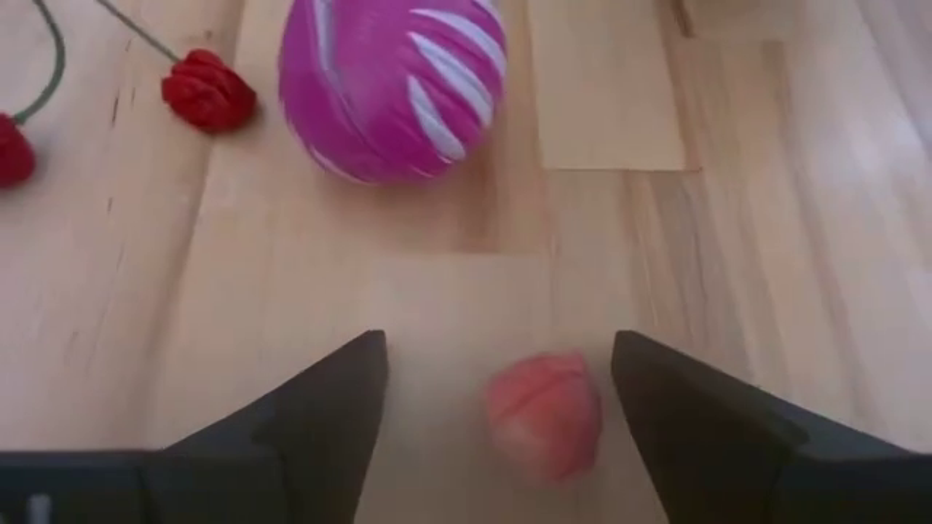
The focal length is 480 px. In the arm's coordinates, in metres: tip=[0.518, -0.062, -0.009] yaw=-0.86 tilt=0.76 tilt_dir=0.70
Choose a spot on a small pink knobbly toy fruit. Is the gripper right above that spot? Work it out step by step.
Small pink knobbly toy fruit: at (542, 415)
Where the gripper would land: (509, 345)
Gap right in the image ≈ 0.006 m
Gap up in the image ≈ -0.016 m
Image right, in the arm's axes = (cos(yaw), sin(yaw)) = (cos(-0.86), sin(-0.86)) = (0.652, -0.758)
Image up, in the arm's axes = (-sin(yaw), cos(yaw)) = (0.758, 0.652)
Move = gap right × image right + gap up × image up = 0.006 × (0.652, -0.758) + (-0.016) × (0.758, 0.652) = (-0.008, -0.015) m
Target = tip + move = (0.518, -0.062) + (-0.008, -0.015) = (0.510, -0.077) m
Distance to move = √((-0.008)² + (-0.015)²) = 0.017 m
Lined up (within 0.02 m)? 0.017 < 0.02, so yes
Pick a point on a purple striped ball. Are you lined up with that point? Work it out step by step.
Purple striped ball: at (389, 80)
Where the gripper would land: (509, 345)
Gap right in the image ≈ -0.025 m
Gap up in the image ≈ 0.043 m
Image right, in the arm's axes = (cos(yaw), sin(yaw)) = (cos(-0.86), sin(-0.86)) = (0.652, -0.758)
Image up, in the arm's axes = (-sin(yaw), cos(yaw)) = (0.758, 0.652)
Move = gap right × image right + gap up × image up = -0.025 × (0.652, -0.758) + 0.043 × (0.758, 0.652) = (0.016, 0.047) m
Target = tip + move = (0.518, -0.062) + (0.016, 0.047) = (0.534, -0.015) m
Distance to move = √(0.016² + 0.047²) = 0.050 m
Lined up (within 0.02 m)? 0.050 ≥ 0.02, so no
